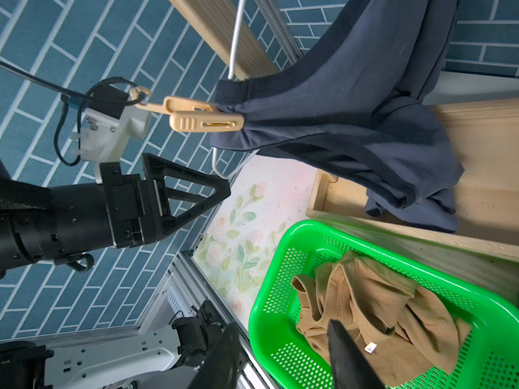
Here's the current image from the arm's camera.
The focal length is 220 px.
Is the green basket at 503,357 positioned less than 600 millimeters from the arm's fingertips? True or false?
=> true
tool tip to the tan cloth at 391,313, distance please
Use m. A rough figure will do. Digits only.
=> 0.31
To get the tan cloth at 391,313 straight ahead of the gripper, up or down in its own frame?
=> down
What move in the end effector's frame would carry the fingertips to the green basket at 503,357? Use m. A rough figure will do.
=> right: 0.30, down: 0.21, forward: 0.12
